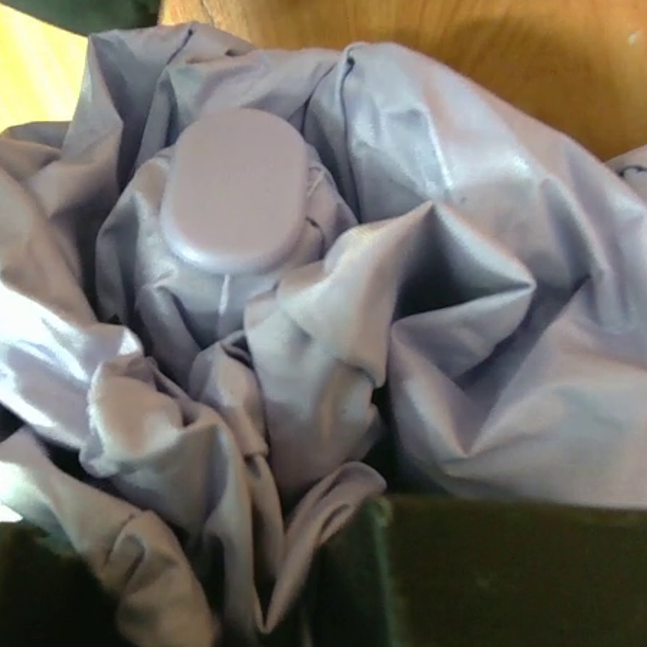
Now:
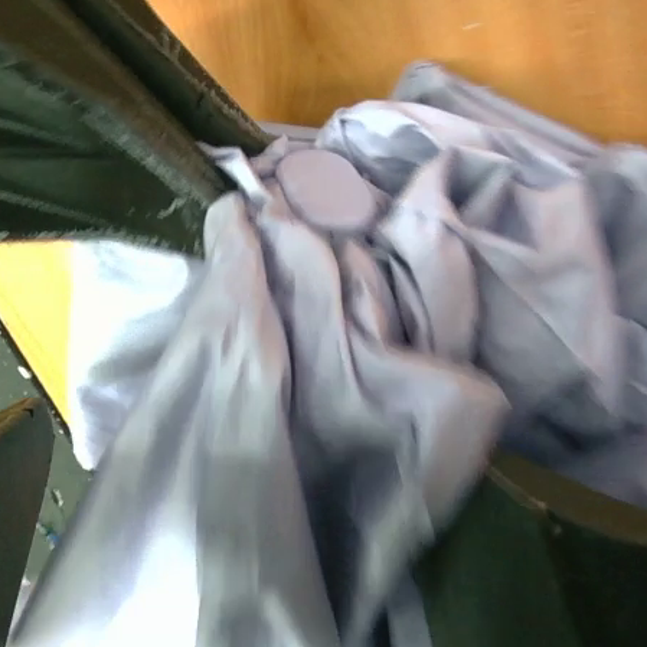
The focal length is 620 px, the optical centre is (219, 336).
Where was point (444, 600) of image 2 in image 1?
on the gripper
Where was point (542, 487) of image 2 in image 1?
on the gripper
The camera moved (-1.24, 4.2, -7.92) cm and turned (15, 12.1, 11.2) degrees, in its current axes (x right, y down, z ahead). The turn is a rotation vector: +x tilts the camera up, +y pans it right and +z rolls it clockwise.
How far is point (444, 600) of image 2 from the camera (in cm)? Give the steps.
Match in image 1: it moves with the camera, so can't triangulate
Depth: about 10.4 cm
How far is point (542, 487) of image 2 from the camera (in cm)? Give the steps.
Match in image 1: it moves with the camera, so can't triangulate
Depth: about 8.7 cm
